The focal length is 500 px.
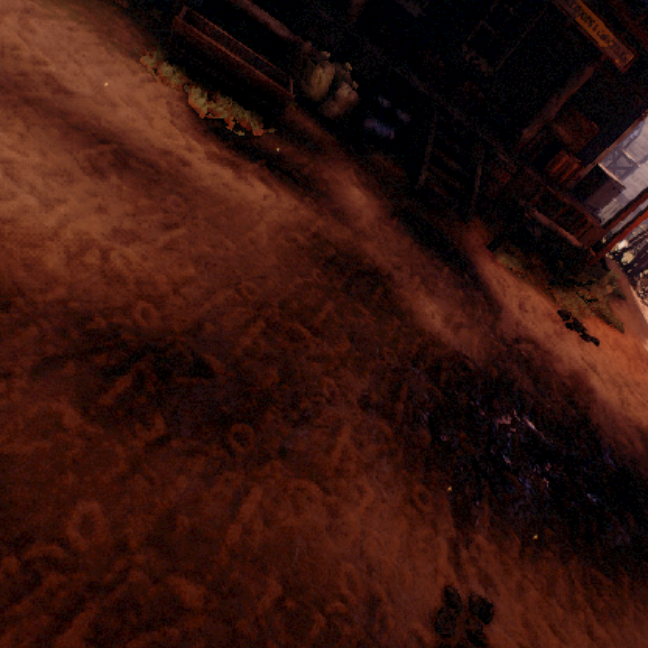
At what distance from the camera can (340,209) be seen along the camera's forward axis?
20.2 ft

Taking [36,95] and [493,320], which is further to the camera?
[493,320]

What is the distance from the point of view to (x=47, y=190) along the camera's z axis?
328 cm

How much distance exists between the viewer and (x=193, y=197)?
435cm

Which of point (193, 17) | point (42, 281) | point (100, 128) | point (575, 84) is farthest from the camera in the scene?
point (575, 84)

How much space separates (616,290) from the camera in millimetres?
12338

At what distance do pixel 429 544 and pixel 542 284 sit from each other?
292 inches

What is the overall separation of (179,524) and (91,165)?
2847 mm

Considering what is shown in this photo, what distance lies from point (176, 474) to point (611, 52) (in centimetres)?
1016

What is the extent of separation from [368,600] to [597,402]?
5539mm

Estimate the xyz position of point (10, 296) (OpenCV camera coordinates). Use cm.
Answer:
(-165, -14, 256)

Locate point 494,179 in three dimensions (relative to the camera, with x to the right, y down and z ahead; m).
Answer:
(3.10, -2.59, 9.61)

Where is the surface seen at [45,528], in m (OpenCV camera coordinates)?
(-1.14, 0.84, 1.91)

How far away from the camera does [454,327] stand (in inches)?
226

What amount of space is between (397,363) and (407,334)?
0.57m

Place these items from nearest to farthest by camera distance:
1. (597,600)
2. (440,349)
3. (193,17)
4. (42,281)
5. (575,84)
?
(42,281) < (597,600) < (440,349) < (193,17) < (575,84)

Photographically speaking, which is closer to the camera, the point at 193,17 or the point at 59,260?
the point at 59,260

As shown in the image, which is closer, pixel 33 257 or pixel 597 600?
pixel 33 257

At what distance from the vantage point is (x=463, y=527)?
3462mm

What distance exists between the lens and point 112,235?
3385 mm

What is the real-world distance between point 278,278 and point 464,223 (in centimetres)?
568

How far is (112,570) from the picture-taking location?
76.4 inches

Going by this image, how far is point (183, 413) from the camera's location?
8.88 feet
